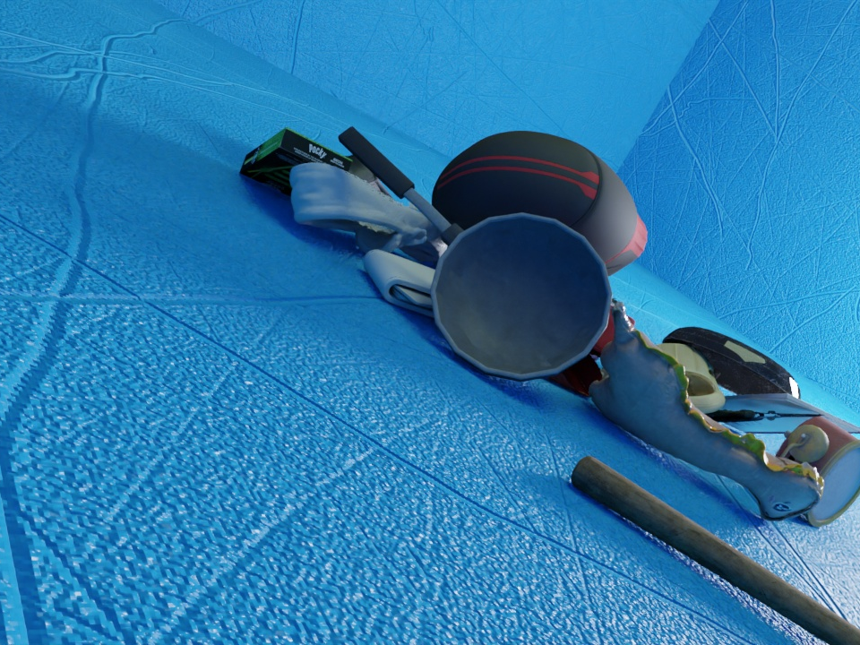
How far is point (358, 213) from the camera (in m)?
0.934
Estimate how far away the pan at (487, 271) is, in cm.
84.2
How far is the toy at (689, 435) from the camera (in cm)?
83.5
